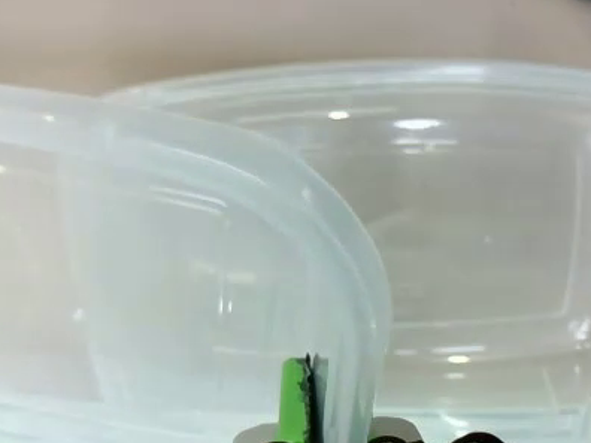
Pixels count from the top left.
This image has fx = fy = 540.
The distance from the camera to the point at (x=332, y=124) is 0.32 m.
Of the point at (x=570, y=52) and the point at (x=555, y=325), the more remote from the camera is the point at (x=555, y=325).
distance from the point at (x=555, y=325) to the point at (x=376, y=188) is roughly 0.16 m
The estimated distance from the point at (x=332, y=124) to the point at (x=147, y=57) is 0.12 m.
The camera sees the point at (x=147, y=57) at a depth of 0.31 m.
